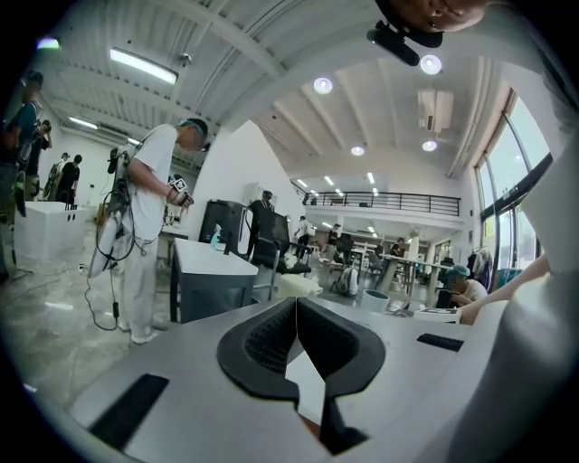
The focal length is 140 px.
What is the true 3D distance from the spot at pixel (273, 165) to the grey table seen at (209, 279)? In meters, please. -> My estimate is 4.00 metres.
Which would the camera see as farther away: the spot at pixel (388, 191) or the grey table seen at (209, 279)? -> The spot at pixel (388, 191) is farther.
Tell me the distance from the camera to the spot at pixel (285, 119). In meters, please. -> 4.94 metres, roughly.
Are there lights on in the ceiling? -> Yes, several are on
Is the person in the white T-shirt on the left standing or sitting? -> Standing
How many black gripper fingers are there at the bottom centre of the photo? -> Two
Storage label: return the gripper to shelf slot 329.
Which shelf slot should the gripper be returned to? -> Slot 329
